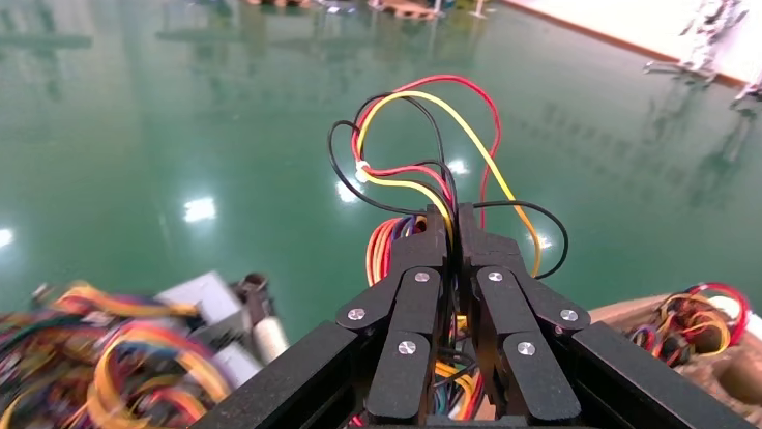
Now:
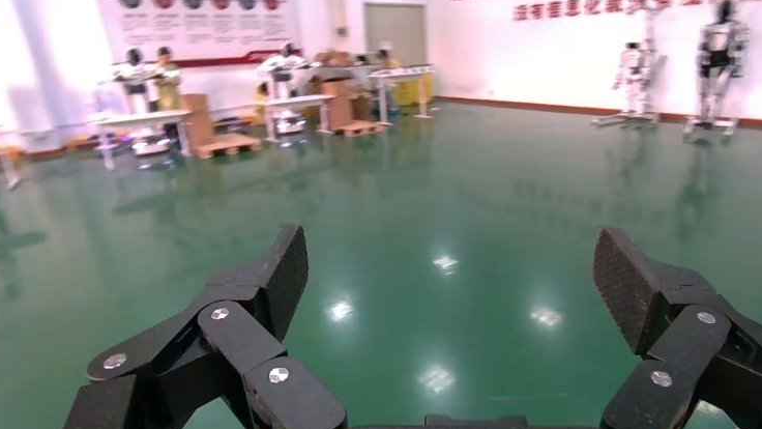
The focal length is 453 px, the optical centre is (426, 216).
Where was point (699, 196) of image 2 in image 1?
[725, 165]
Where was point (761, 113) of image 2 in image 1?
out of view
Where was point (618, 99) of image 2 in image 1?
[681, 47]
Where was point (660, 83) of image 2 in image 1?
[729, 40]
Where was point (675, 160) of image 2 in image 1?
[715, 123]
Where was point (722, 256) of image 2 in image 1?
[721, 219]
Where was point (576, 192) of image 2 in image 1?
[607, 128]
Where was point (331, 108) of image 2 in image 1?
out of view
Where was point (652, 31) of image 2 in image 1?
out of view
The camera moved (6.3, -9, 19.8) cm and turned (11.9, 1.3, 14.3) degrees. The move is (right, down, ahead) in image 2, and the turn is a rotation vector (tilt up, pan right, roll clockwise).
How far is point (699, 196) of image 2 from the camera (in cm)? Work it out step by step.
Match in image 1: (725, 165)
Lens distortion: small
Without the rotation = (725, 165) rotated by (-11.9, -1.3, -14.3) degrees = (696, 190)
Shift in y = 190 - 196 = -6 px, too small to triangulate
Estimated depth ≈ 371.5 cm
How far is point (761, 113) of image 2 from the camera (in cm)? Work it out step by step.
Match in image 1: out of view, so can't triangulate
Estimated depth ≈ 553.1 cm
